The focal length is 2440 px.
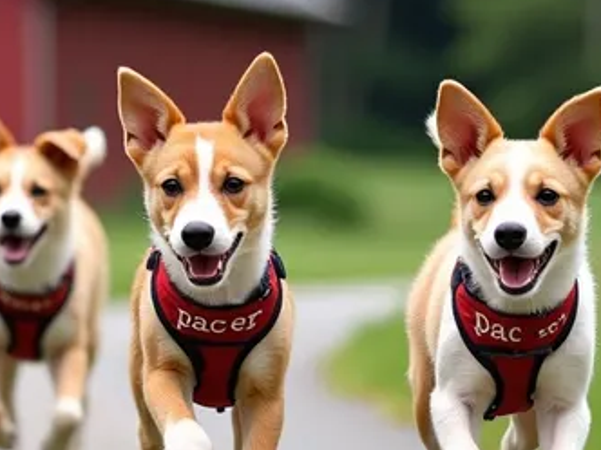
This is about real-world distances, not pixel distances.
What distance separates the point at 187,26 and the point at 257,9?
1.89 metres

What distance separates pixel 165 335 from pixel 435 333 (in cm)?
90

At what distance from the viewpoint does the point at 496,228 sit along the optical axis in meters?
7.53

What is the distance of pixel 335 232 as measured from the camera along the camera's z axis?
38.9 meters

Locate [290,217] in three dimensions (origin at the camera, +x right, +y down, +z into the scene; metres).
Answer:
(-0.16, -0.12, 39.63)

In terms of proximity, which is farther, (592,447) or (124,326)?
(124,326)

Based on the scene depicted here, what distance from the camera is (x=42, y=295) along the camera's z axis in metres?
11.3

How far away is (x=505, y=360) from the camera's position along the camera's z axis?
775 cm

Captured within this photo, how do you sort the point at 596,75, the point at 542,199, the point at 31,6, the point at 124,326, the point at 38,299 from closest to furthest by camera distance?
the point at 542,199
the point at 38,299
the point at 124,326
the point at 31,6
the point at 596,75

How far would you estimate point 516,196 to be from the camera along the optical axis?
7624 mm

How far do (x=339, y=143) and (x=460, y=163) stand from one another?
64.9 m

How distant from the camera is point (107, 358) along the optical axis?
18.5 m

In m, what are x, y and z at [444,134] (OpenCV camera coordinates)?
(0.48, -0.30, 8.07)

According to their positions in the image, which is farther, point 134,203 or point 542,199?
point 134,203

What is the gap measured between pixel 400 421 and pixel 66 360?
3.57 meters

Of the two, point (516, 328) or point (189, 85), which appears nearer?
point (516, 328)

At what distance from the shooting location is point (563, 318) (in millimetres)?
7835

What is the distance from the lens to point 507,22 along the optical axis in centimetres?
6951

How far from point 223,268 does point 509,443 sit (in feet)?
4.41

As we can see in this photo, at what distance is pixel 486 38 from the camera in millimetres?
70376

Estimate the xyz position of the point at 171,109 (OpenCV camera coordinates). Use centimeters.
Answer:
(-44, -39, 825)

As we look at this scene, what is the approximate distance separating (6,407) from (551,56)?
2347 inches

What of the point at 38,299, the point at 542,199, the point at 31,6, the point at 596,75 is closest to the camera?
the point at 542,199
